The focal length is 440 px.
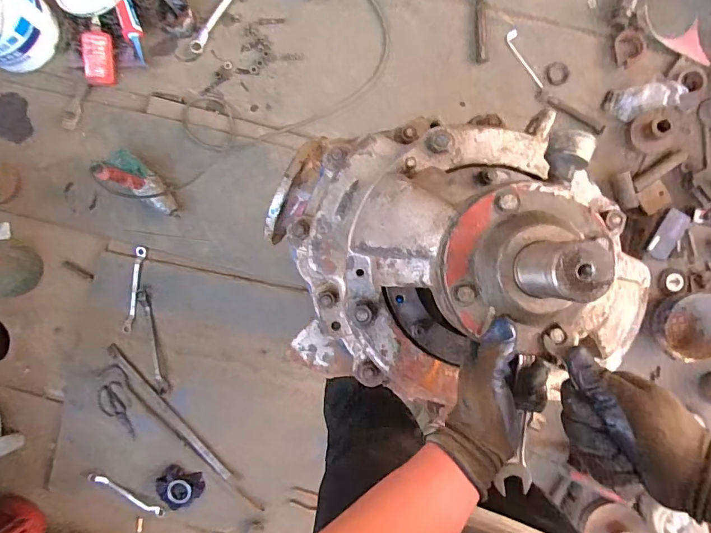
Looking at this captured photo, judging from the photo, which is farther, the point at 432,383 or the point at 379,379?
the point at 379,379

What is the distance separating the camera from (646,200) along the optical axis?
1.307m

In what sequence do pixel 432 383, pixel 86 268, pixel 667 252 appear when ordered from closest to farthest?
pixel 432 383 < pixel 667 252 < pixel 86 268

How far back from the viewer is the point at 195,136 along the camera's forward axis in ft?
4.453

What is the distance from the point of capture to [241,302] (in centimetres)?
135.3

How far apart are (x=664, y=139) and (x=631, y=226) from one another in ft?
0.833

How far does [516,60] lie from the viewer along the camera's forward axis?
1.316 m

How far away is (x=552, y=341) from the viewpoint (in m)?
0.401

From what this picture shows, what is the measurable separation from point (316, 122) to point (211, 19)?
471 millimetres

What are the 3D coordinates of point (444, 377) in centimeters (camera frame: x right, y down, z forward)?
(10.8, 13.6, 54.4)

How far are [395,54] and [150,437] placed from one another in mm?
1356

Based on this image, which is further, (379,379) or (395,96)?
(395,96)

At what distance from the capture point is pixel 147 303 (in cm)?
132.7

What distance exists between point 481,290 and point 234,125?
1.144 meters

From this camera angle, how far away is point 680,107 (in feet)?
4.155

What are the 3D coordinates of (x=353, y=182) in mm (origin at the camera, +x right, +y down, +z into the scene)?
(-2, -107, 569)

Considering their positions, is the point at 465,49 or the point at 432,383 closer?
the point at 432,383

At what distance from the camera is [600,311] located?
408 millimetres

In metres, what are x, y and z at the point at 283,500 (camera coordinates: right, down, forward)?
(-0.209, 0.683, 1.294)

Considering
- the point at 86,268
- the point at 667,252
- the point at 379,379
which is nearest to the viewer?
the point at 379,379

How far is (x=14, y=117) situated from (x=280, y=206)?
1.209 m

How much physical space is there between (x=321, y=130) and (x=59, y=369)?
1040 millimetres

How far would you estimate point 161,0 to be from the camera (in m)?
1.342
